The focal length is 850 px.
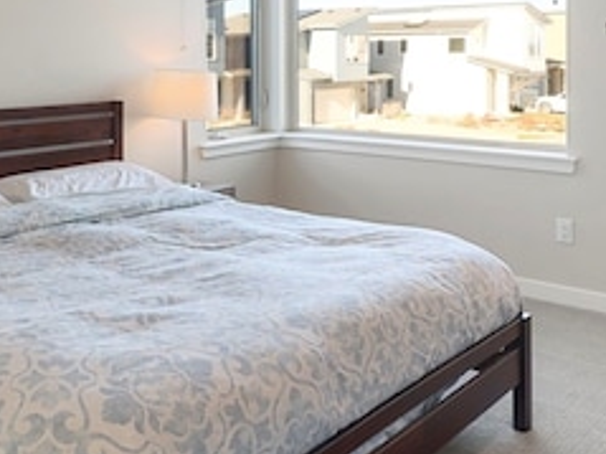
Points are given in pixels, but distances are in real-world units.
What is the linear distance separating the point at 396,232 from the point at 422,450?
82 cm

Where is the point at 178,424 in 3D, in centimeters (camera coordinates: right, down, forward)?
(-24, 38, 164)

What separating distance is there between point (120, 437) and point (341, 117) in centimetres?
407

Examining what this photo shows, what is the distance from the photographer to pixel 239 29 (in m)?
5.20

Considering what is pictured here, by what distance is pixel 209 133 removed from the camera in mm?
5037

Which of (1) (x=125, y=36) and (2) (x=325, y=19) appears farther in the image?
(2) (x=325, y=19)

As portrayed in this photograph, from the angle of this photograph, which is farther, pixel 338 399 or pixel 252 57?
pixel 252 57

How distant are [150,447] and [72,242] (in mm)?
1383

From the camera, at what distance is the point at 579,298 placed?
451cm

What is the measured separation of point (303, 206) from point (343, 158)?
0.41 m

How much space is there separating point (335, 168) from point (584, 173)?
1.41 m

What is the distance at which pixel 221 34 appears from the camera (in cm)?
503

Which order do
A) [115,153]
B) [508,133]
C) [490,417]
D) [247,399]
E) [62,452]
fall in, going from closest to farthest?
[62,452]
[247,399]
[490,417]
[115,153]
[508,133]

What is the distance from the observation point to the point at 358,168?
5.12m

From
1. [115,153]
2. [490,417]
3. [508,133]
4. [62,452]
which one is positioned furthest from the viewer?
[508,133]

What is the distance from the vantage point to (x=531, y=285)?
15.3 ft

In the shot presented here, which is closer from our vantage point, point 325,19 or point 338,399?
point 338,399

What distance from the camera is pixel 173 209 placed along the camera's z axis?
11.3ft

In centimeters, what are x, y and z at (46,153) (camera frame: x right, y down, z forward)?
(-119, -34, 382)

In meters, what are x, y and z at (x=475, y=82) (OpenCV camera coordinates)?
(0.95, -0.83, 4.98)

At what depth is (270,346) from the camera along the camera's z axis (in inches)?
76.9

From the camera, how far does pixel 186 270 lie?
255 centimetres
